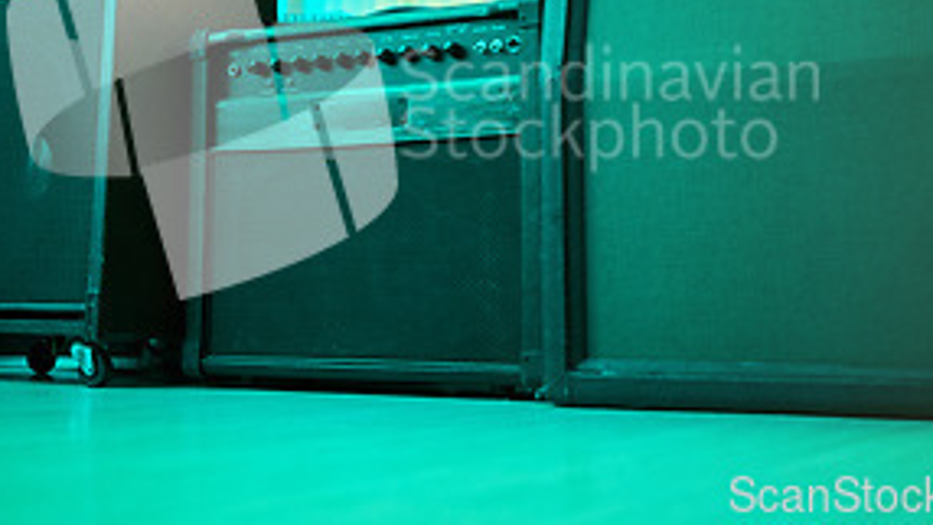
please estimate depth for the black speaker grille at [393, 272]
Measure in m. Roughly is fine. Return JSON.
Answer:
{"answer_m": 3.3}
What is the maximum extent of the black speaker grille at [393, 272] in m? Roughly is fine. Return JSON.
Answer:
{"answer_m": 0.5}
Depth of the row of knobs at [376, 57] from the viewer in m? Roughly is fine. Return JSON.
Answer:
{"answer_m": 3.4}
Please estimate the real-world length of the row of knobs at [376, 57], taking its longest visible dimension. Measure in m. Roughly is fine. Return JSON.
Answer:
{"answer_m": 0.4}
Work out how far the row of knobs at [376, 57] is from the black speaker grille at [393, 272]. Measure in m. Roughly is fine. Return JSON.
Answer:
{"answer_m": 0.3}
